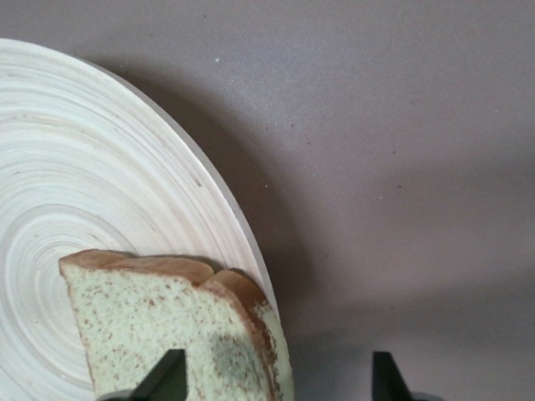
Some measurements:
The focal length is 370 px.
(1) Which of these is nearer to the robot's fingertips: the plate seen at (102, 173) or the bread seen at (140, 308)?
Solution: bread
